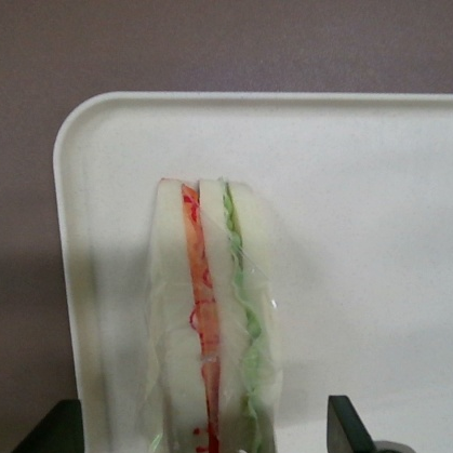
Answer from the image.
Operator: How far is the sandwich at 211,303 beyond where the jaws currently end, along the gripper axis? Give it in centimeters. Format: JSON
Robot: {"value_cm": 2.1}
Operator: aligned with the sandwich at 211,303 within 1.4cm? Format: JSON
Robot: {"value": false}
